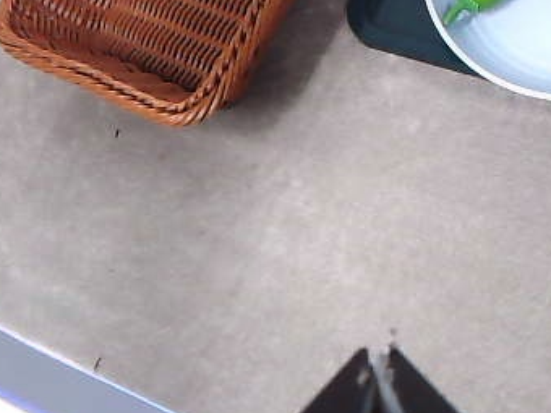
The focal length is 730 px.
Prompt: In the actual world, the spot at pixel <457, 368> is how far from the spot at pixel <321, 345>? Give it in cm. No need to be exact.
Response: Approximately 8 centimetres

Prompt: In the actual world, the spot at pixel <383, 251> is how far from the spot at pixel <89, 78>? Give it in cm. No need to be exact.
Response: Approximately 22 centimetres

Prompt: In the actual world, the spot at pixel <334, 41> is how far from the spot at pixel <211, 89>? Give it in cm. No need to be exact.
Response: Approximately 9 centimetres

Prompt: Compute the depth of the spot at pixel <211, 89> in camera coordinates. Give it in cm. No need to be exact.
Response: Approximately 44 centimetres

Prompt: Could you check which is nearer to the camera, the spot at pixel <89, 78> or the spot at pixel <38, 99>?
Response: The spot at pixel <89, 78>

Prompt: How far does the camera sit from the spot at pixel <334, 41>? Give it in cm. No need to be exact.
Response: Approximately 48 centimetres

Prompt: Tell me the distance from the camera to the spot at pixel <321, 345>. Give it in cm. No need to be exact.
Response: Approximately 42 centimetres

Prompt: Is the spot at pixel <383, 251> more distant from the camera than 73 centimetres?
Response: Nope

